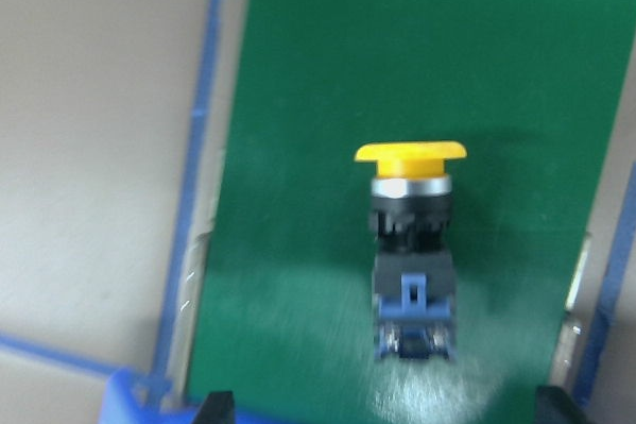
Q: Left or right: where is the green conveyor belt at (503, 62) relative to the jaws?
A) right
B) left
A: A
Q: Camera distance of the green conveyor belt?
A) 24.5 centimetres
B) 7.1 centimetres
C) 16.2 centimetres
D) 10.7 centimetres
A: A
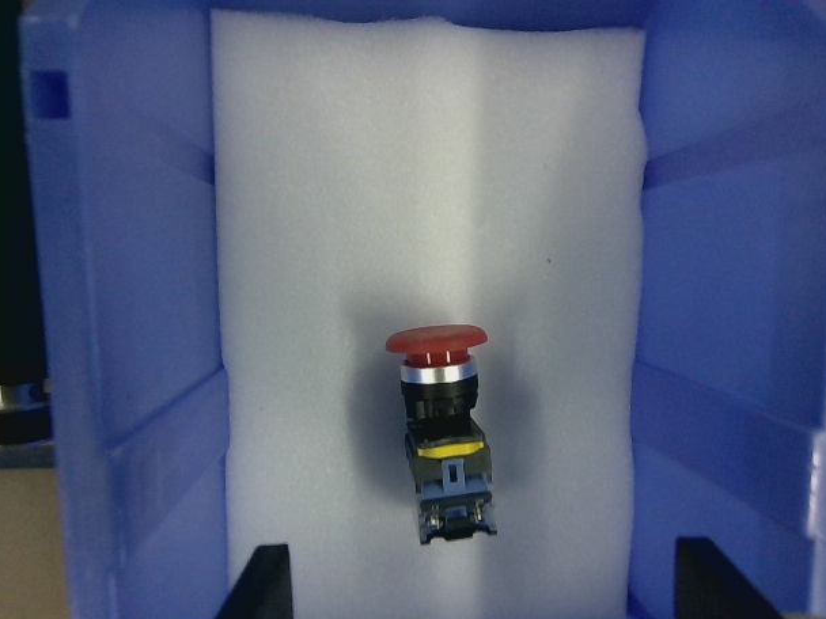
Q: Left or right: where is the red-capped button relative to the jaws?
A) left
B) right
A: A
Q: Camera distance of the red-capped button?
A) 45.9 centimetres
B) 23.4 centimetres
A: B
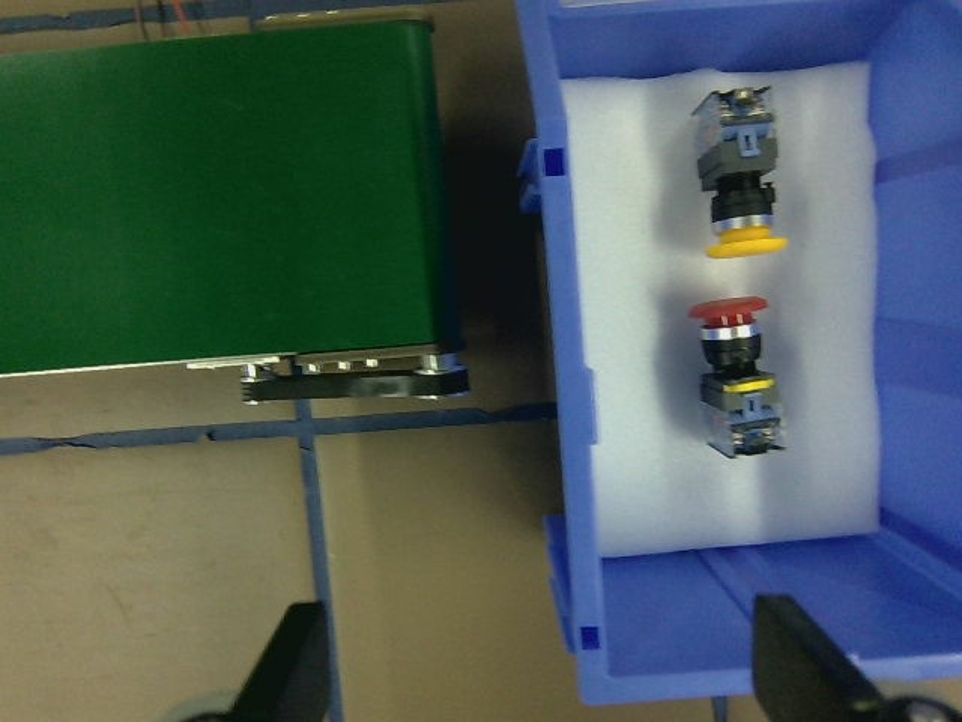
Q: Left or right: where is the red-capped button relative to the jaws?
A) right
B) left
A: A
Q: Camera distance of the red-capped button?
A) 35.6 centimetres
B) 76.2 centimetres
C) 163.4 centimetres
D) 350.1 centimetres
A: A
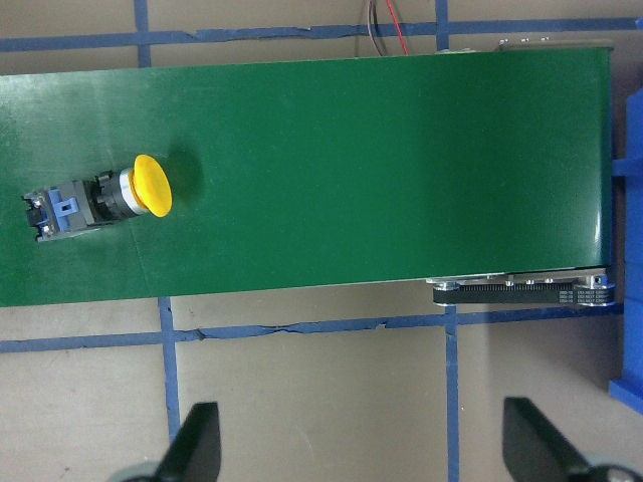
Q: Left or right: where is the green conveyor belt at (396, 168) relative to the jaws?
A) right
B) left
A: A
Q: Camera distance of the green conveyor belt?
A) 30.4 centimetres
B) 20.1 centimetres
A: A
